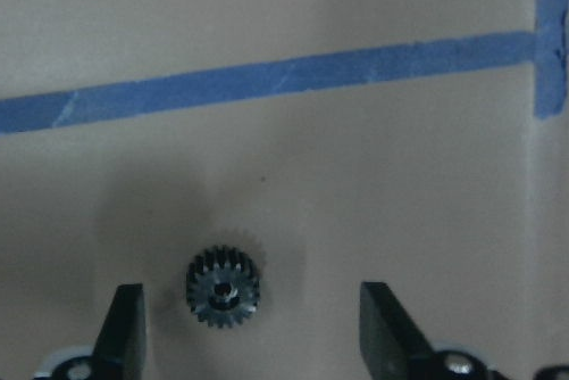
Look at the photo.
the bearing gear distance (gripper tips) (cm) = 1.4
